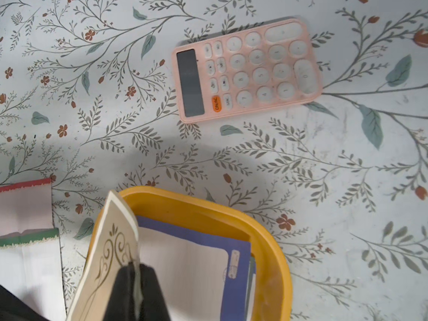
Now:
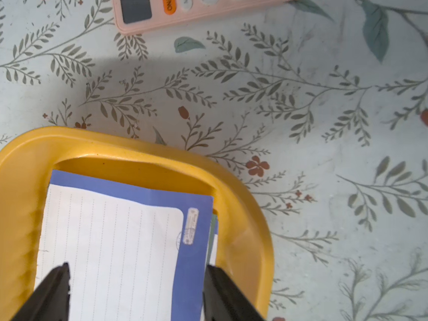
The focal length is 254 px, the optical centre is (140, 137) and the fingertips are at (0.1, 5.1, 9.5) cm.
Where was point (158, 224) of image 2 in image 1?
[209, 260]
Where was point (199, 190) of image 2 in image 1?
[240, 237]
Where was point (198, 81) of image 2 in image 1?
[238, 156]
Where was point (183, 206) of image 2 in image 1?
[228, 248]
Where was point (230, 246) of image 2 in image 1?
[265, 283]
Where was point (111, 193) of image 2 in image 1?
[174, 234]
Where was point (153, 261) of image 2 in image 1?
[205, 289]
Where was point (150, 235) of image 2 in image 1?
[203, 268]
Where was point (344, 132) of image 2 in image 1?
[354, 200]
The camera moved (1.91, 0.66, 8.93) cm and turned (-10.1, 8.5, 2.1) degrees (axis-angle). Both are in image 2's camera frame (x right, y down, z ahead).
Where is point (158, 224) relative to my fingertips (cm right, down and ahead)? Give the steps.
Same point in image 1: (209, 260)
Lens distortion: small, but non-square pixels can throw off triangulation
Depth ≈ 18.1 cm
Right of the camera ≈ 1.3 cm
Down from the camera ≈ 5.8 cm
From the fingertips = (right, down, depth) − fingertips = (1.3, 5.8, 18.1) − (0.1, 5.1, 9.5) = (1.2, 0.7, 8.6) cm
Between the fingers? no
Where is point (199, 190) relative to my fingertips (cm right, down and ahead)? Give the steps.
Same point in image 1: (240, 237)
Lens distortion: small
With the camera's turn undone = (240, 237) rotated by (10.1, -8.5, -2.1) degrees = (197, 182)
Shift in y = 182 − 190 = -8 px, too small to triangulate
Depth ≈ 17.9 cm
Right of the camera ≈ 4.2 cm
Down from the camera ≈ 3.5 cm
From the fingertips = (right, down, depth) − fingertips = (4.2, 3.5, 17.9) − (0.1, 5.1, 9.5) = (4.1, -1.6, 8.4) cm
Between the fingers? no
